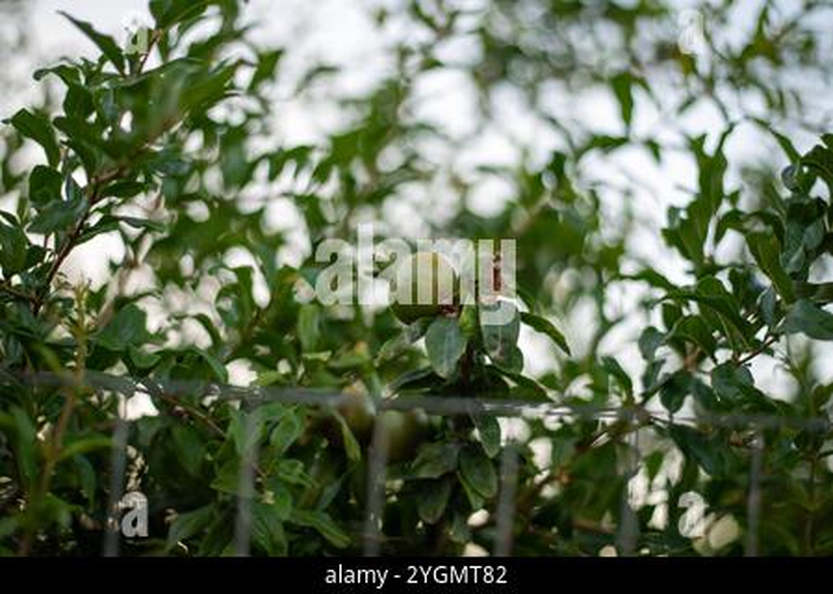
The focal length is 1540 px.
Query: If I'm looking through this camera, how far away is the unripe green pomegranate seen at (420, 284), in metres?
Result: 1.001 m
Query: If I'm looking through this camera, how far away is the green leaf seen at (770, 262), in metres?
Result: 1.006 m
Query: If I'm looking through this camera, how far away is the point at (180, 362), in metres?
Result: 1.051 m
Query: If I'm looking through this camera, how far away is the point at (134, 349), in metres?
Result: 0.991 m
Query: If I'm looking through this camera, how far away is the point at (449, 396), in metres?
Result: 1.046 m
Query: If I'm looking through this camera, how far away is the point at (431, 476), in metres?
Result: 1.033 m
